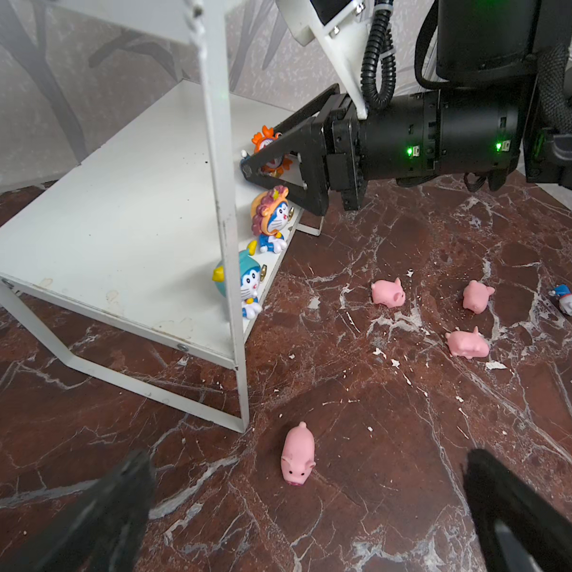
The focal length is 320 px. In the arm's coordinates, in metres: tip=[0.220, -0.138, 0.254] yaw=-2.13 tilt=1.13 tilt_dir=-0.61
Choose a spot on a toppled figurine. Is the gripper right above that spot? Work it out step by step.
Toppled figurine: at (478, 292)
Going straight down, the gripper lands at: (273, 525)
Gap right in the picture ≈ 0.267 m
Gap up in the picture ≈ 0.246 m
Picture right, in the arm's axes = (cos(yaw), sin(yaw)) = (cos(-2.13), sin(-2.13)) = (-0.531, -0.848)
Picture up, in the arm's axes = (-sin(yaw), cos(yaw)) = (0.848, -0.531)
Move = gap right · picture right + gap up · picture up = 0.267 · (-0.531, -0.848) + 0.246 · (0.848, -0.531) = (0.067, -0.357) m
Target = tip + move = (0.220, -0.138) + (0.067, -0.357) = (0.287, -0.495) m
Distance to move = √(0.067² + (-0.357)²) = 0.363 m
Lined up (within 0.02 m)? 0.363 ≥ 0.02, so no
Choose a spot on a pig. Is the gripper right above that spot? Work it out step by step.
Pig: at (297, 461)
Going straight down, the gripper lands at: (273, 525)
Gap right in the picture ≈ 0.017 m
Gap up in the picture ≈ 0.044 m
Picture right, in the arm's axes = (cos(yaw), sin(yaw)) = (cos(-2.13), sin(-2.13)) = (-0.531, -0.848)
Picture up, in the arm's axes = (-sin(yaw), cos(yaw)) = (0.848, -0.531)
Move = gap right · picture right + gap up · picture up = 0.017 · (-0.531, -0.848) + 0.044 · (0.848, -0.531) = (0.028, -0.038) m
Target = tip + move = (0.220, -0.138) + (0.028, -0.038) = (0.248, -0.176) m
Distance to move = √(0.028² + (-0.038)²) = 0.047 m
Lined up (within 0.02 m)? 0.047 ≥ 0.02, so no
